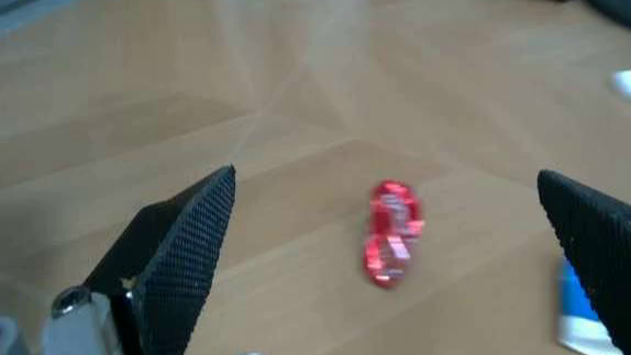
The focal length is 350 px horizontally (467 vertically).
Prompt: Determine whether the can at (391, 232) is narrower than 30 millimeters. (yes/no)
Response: No

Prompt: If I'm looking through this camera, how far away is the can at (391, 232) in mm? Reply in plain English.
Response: That's 472 millimeters.

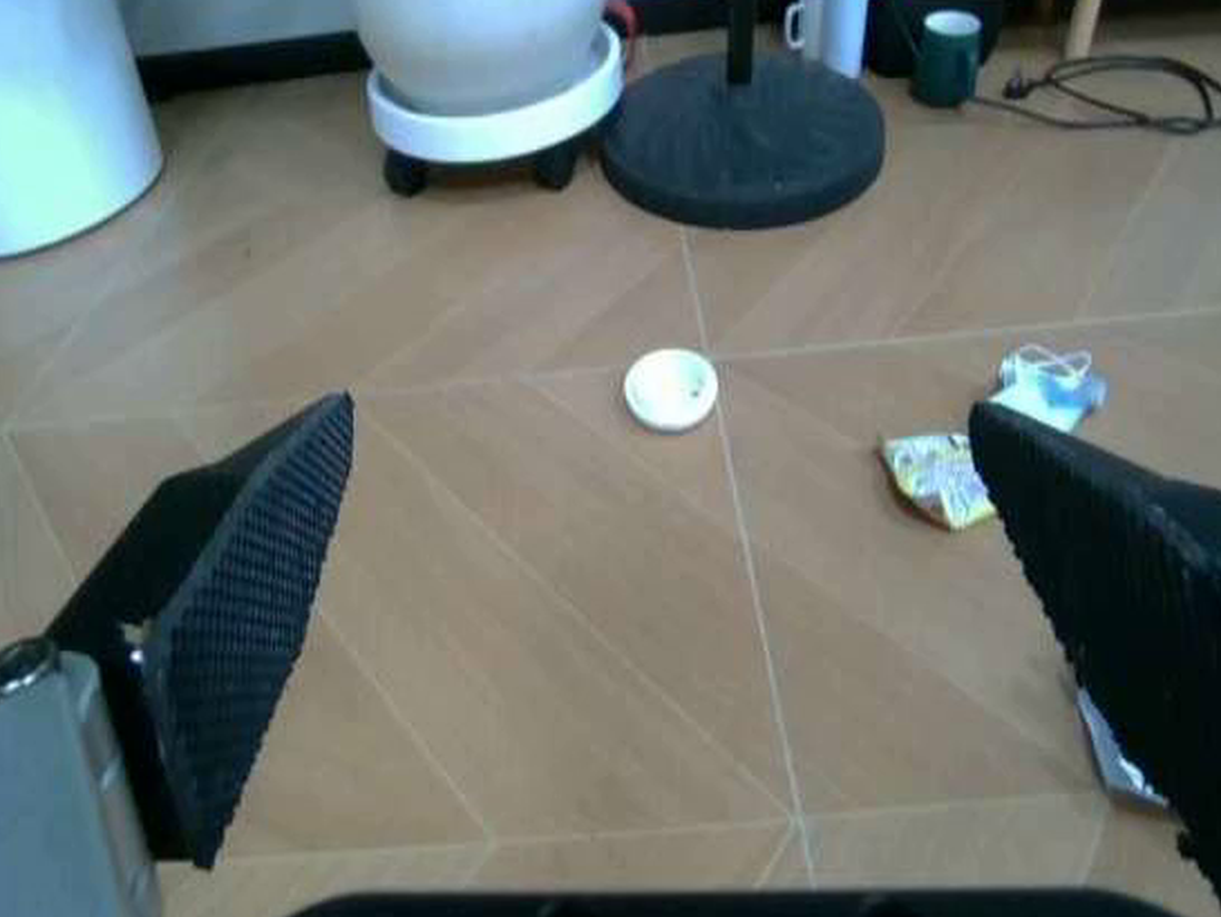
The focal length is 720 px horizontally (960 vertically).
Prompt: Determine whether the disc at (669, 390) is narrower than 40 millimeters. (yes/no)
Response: No

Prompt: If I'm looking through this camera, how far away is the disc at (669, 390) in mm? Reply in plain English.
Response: That's 732 millimeters.

